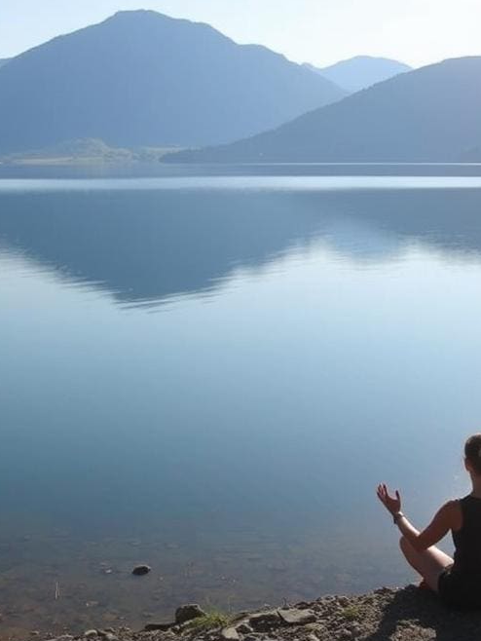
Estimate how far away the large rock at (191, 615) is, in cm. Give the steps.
Opposite edges: (173, 622), (204, 611)
Real span ~ 29.4 cm
Span in pixels = sqrt((204 - 173)**2 + (622 - 611)**2) = 33 px
Focal length ~ 930 px
Distance = focal length * real span / span in pixels = 930 * 29.4 / 33 = 828.5 cm
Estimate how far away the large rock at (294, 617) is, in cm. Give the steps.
Opposite edges: (280, 617), (316, 615)
Real span ~ 30.0 cm
Span in pixels = sqrt((316 - 280)**2 + (617 - 615)**2) = 36 px
Distance = focal length * real span / span in pixels = 930 * 30.0 / 36 = 775.0 cm
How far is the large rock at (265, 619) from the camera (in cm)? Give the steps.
Opposite edges: (248, 624), (281, 618)
Real span ~ 28.3 cm
Span in pixels = sqrt((281 - 248)**2 + (624 - 618)**2) = 34 px
Distance = focal length * real span / span in pixels = 930 * 28.3 / 34 = 774.1 cm
